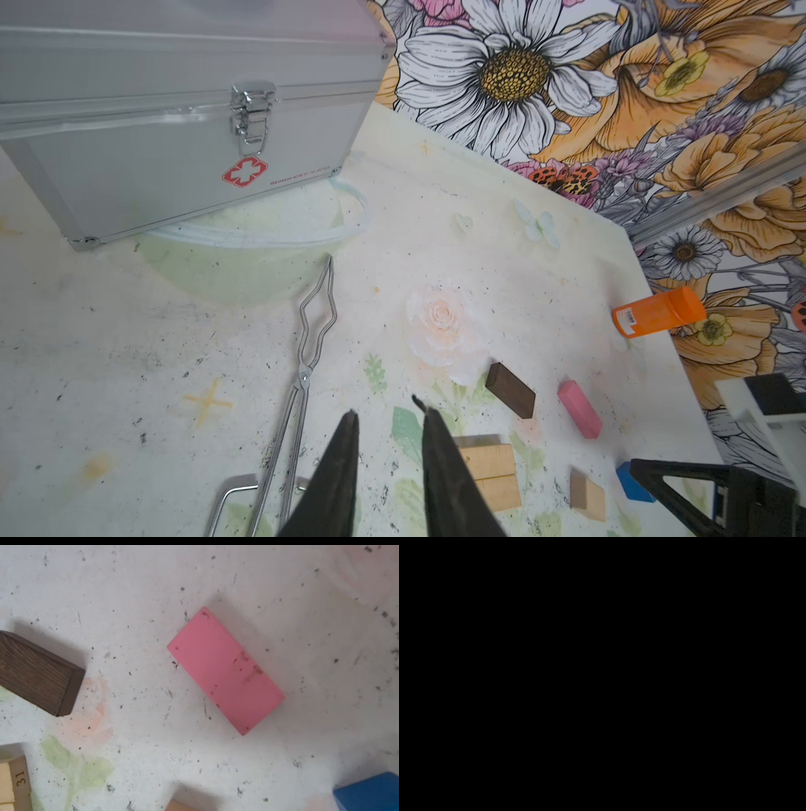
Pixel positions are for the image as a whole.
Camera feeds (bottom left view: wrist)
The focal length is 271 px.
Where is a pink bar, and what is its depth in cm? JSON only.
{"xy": [226, 671], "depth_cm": 13.8}
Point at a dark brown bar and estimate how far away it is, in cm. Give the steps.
Position in the image: (34, 672)
Opposite edges: (20, 696), (44, 649)
Span in the image = √((44 − 20)² + (696 − 649)²) = 53 px
True span ≈ 3.2 cm
Depth = focal length × true span ÷ span in the image = 271 × 3.2 ÷ 53 = 16.4 cm
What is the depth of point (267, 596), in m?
0.147
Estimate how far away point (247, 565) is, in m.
0.148
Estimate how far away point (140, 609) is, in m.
0.163
